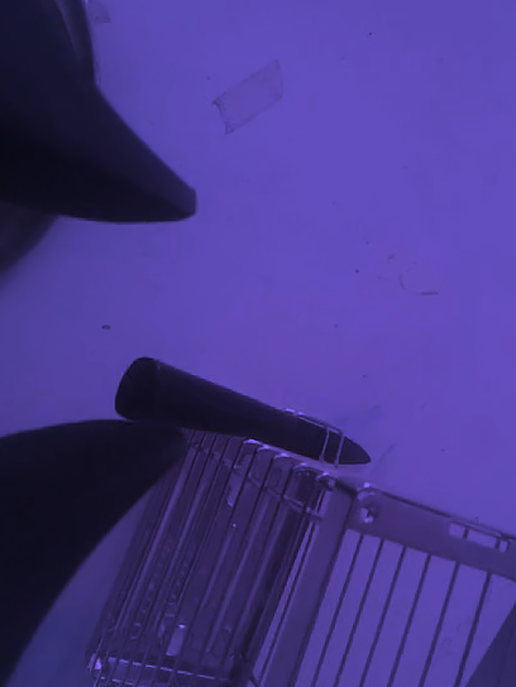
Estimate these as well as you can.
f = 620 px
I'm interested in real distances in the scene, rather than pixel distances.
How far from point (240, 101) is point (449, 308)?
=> roughly 19.6 cm
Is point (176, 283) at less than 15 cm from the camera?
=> nope
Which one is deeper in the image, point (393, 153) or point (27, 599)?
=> point (393, 153)
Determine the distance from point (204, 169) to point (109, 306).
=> roughly 9.6 cm
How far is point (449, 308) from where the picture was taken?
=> roughly 42.9 cm
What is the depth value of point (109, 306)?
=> roughly 35.0 cm
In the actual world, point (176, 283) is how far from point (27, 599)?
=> roughly 29.9 cm
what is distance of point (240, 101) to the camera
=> roughly 37.0 cm
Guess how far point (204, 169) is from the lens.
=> roughly 36.4 cm
